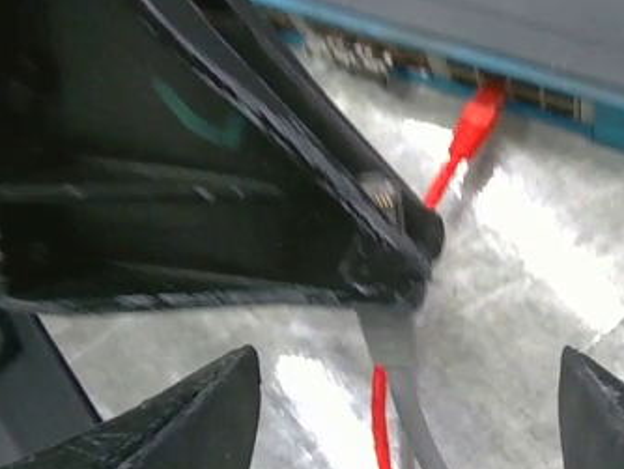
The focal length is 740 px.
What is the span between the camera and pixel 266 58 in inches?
5.80

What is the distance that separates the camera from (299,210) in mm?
144

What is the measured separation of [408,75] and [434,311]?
10.5 cm

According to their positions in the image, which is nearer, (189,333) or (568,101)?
(568,101)

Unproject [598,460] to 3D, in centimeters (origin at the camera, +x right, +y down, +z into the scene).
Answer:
(4.3, 3.4, 10.4)

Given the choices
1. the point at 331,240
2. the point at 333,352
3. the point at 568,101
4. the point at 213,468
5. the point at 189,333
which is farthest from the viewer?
the point at 189,333

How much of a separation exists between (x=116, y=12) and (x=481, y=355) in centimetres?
20.4

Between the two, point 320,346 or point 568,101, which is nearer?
point 568,101

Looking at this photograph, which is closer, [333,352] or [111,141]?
[111,141]

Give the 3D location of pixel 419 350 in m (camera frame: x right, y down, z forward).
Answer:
(0.044, 0.047, 0.296)

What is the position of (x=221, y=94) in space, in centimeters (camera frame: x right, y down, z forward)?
(-1.5, -2.4, 13.0)

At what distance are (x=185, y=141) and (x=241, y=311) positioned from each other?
19.6cm

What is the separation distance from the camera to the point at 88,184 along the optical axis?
0.140m

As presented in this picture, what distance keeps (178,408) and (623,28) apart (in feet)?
0.732

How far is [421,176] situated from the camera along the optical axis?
12.49 inches

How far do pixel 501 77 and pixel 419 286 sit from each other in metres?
0.164

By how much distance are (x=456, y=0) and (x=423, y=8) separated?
13 millimetres

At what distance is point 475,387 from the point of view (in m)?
0.284

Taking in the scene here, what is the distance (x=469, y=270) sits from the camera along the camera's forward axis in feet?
0.978

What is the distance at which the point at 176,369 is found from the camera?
1.087 ft

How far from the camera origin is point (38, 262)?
14.6cm

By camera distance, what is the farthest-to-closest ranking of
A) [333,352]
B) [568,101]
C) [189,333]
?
[189,333] → [333,352] → [568,101]

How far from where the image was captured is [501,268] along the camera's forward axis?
0.294 m
